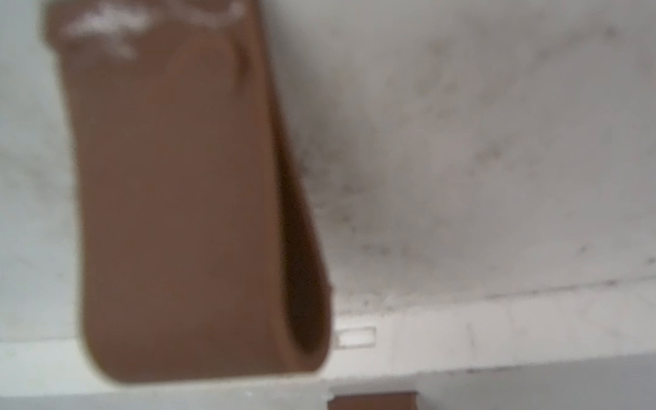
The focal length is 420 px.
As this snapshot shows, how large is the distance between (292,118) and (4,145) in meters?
0.040

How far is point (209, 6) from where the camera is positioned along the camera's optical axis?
44 millimetres

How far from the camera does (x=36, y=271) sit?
8.6cm

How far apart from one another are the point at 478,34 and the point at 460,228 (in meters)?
0.028

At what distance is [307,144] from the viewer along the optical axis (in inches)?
2.10

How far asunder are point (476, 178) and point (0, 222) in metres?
0.075

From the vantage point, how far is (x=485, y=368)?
0.244ft

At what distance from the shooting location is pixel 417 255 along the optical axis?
68 millimetres

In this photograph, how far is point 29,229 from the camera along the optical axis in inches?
3.00

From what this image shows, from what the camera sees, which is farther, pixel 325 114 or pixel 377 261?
pixel 377 261

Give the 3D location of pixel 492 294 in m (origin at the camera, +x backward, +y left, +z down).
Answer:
(-0.076, -0.032, 0.016)

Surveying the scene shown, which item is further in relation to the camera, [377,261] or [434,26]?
[377,261]

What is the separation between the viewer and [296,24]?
1.79 inches

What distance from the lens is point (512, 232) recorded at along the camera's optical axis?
59mm

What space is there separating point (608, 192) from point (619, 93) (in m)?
0.015

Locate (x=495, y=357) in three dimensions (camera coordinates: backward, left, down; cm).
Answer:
(-7.4, -3.2, 2.7)

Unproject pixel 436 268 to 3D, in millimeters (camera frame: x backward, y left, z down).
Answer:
(-70, -19, 11)

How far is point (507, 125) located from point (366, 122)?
1.7 cm

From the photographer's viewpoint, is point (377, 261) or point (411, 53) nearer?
point (411, 53)

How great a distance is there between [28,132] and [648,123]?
7.6 cm

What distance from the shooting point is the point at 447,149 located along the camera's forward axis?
0.050 m
